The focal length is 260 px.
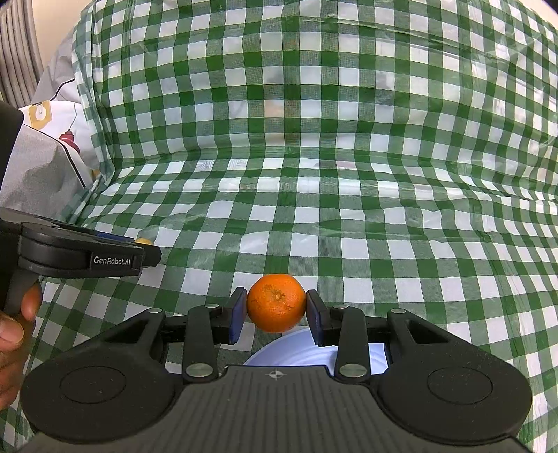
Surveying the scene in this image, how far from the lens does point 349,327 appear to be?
0.08 m

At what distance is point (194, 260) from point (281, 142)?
25.2 cm

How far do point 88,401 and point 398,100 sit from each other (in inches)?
18.68

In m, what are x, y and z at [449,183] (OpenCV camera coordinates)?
(0.297, -0.084, 0.370)

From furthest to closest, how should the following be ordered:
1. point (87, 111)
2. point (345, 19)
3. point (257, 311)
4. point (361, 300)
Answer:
point (87, 111), point (345, 19), point (361, 300), point (257, 311)

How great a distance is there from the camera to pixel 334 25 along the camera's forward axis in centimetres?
29.8

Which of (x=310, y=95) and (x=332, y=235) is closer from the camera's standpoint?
(x=332, y=235)

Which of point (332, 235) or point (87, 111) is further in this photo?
point (87, 111)

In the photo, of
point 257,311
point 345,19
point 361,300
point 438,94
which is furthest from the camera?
point 438,94

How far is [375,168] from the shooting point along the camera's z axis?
1.327ft

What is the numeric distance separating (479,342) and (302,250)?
24.2 cm

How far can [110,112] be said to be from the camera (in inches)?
15.51

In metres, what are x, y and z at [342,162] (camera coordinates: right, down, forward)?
(0.111, -0.118, 0.418)

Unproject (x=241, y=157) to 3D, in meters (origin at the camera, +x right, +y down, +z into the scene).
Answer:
(-0.061, -0.133, 0.444)

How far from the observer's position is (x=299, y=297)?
134 millimetres

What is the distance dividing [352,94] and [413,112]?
11.1 cm

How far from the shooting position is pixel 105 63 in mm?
341

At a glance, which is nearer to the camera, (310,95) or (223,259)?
(223,259)

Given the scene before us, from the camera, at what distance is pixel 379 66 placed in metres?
0.33

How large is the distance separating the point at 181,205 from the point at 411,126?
0.40 meters

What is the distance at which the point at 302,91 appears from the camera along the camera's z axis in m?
0.37

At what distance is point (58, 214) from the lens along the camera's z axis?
328 mm

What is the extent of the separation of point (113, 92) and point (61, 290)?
364mm
